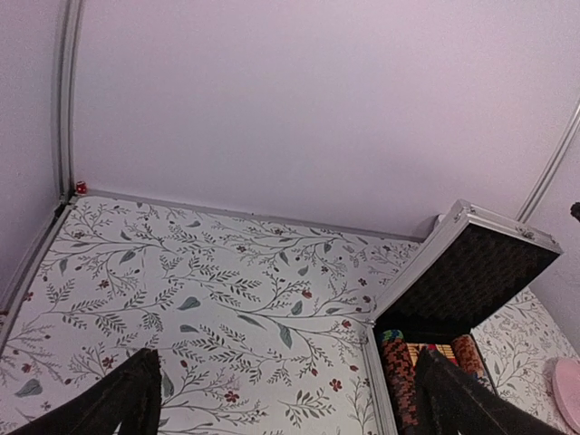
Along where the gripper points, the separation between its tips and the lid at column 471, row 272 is 0.203m.
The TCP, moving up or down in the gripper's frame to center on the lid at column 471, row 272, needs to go 0.119m down.
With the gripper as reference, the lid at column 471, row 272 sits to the right.
